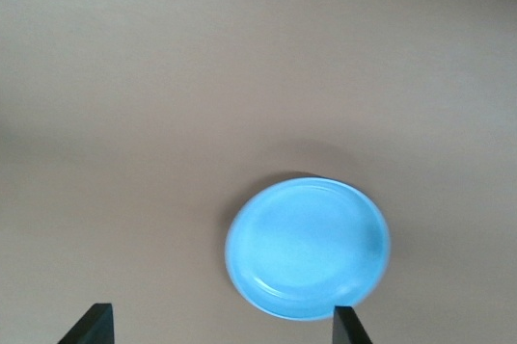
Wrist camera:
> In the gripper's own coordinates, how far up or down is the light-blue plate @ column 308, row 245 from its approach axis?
6.3 centimeters down
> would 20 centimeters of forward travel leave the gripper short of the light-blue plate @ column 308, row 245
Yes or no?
yes
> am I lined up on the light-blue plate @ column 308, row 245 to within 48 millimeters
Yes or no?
no
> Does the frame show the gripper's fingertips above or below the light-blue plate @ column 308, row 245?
below
